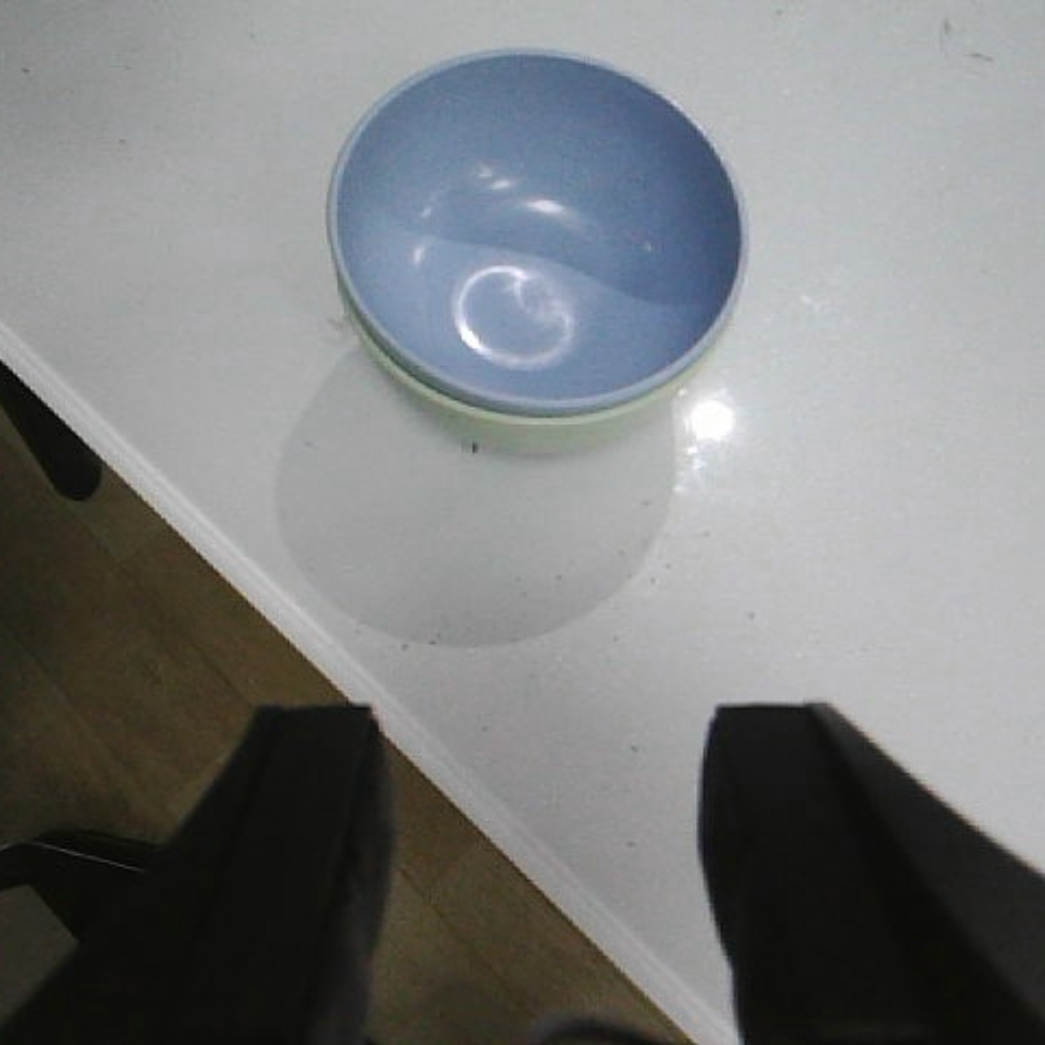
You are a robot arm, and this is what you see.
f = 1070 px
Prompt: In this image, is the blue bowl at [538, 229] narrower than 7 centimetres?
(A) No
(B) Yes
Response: A

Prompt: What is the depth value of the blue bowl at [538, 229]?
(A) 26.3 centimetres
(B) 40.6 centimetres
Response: B

